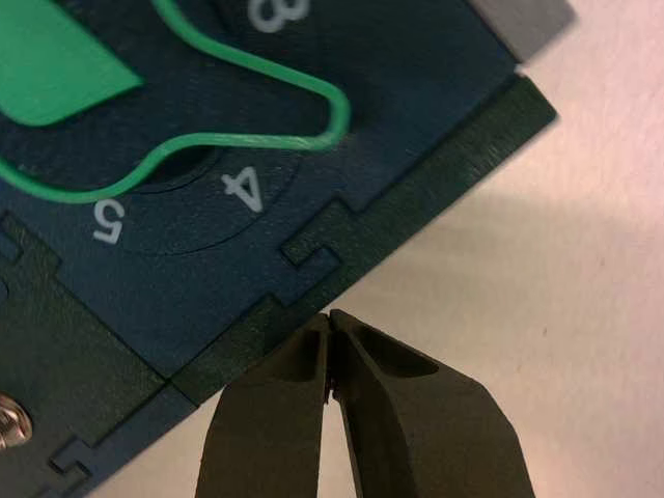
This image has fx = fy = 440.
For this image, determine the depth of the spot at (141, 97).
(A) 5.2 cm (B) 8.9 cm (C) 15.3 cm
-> (B)
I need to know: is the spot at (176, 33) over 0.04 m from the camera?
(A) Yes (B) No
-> (A)
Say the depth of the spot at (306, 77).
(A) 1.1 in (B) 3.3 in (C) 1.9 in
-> (B)
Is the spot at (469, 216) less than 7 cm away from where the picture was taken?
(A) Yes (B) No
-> (B)
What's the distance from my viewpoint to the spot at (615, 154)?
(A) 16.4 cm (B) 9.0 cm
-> (A)
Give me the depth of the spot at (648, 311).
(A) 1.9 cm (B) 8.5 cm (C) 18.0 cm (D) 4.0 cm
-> (C)
